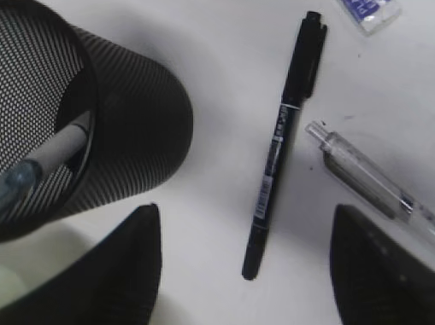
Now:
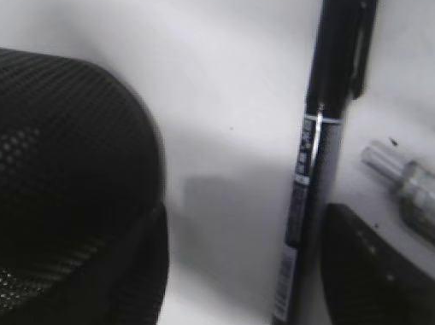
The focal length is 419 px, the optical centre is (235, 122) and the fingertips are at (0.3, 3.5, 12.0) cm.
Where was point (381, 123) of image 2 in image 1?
[319, 112]
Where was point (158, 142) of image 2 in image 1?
[192, 110]
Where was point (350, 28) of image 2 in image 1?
[308, 60]
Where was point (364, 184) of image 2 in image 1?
[307, 144]
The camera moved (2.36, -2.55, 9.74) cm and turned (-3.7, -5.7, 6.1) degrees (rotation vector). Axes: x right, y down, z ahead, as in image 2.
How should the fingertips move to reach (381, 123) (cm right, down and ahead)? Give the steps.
In image 1: (319, 112)
Lens distortion: small
Corrected for the turn = (319, 112) rotated by (3.7, 5.7, -6.1) degrees = (361, 73)
Shift in y = 73 - 123 = -50 px
Pixels from centre = 73 - 122 = -49 px
Depth = (focal length · move down - pixels from centre · move ahead) / shift = (419 · (-2.55) - (-49) · 9.74) / (-50) = (-1068.45 - (-477.26)) / (-50) = -591.19 / (-50) = 11.8 cm
Right of the camera = (x - centre x) · depth / focal length = (381 - 235) · 11.8 / 419 = 4.1 cm
Down from the camera = (y - centre y) · depth / focal length = (123 - 122) · 11.8 / 419 = 0.0 cm
Offset = (right, down, depth) - fingertips = (4.1, 0.0, 11.8) - (0.3, 3.5, 12.0) = (3.8, -3.5, -0.2) cm
Would closing now pinch that exact spot? no
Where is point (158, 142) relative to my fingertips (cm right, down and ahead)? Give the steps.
In image 1: (192, 110)
Lens distortion: small
Corrected for the turn = (192, 110) rotated by (3.7, 5.7, -6.1) degrees = (231, 85)
Shift in x = 231 - 158 = 73 px
Pixels from centre = 231 - 235 = -4 px
Depth = (focal length · move right - pixels from centre · move ahead) / shift = (419 · 2.36 - (-4) · 9.74) / 73 = (988.84 - (-38.96)) / 73 = 1027.8 / 73 = 14.1 cm
Right of the camera = (x - centre x) · depth / focal length = (158 - 235) · 14.1 / 419 = -2.6 cm
Down from the camera = (y - centre y) · depth / focal length = (142 - 122) · 14.1 / 419 = 0.7 cm
Offset = (right, down, depth) - fingertips = (-2.6, 0.7, 14.1) - (0.3, 3.5, 12.0) = (-2.9, -2.8, 2.1) cm
Would closing now pinch that exact spot? no
